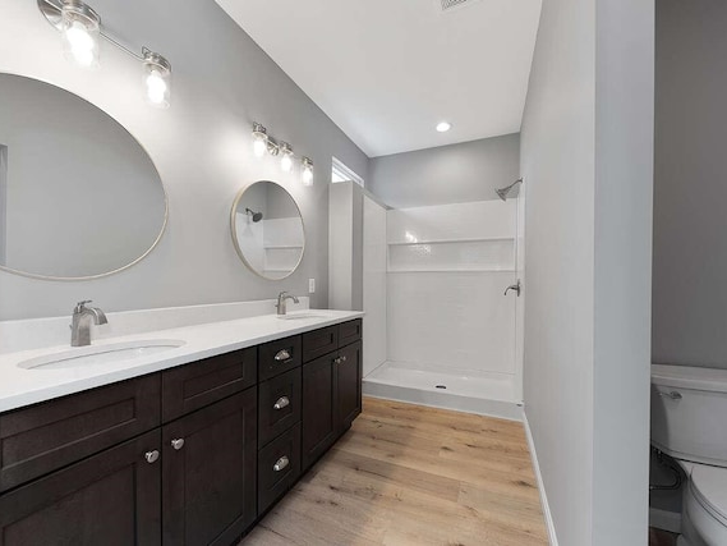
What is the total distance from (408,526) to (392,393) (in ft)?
4.45

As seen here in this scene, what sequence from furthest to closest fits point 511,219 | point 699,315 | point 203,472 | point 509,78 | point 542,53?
point 511,219 → point 509,78 → point 542,53 → point 699,315 → point 203,472

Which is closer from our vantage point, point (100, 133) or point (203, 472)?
point (203, 472)

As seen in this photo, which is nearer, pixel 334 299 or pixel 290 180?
pixel 290 180

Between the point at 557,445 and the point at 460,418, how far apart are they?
4.09 feet

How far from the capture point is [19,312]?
101 centimetres

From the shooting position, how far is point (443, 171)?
3.28m

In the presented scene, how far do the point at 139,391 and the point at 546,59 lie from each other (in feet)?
7.10

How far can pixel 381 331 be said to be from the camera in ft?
10.6

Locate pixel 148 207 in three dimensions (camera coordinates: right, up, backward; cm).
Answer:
(-95, 29, -134)

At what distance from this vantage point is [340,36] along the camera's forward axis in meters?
1.81

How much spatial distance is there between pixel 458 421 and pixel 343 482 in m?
1.09

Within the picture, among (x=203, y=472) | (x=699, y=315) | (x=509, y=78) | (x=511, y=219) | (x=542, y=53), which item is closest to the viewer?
(x=203, y=472)

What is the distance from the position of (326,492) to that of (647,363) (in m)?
1.51

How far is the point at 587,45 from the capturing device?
31.3 inches

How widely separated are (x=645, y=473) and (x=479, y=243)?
2580 mm

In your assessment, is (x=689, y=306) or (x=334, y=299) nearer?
(x=689, y=306)

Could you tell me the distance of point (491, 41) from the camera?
1781 mm

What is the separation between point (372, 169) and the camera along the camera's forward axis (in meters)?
3.60

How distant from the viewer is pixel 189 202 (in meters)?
1.52

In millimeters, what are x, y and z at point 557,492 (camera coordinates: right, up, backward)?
(775, -874, -1119)

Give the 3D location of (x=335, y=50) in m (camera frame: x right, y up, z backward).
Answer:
(-0.18, 1.47, -1.93)

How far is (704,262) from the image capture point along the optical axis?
1172 mm
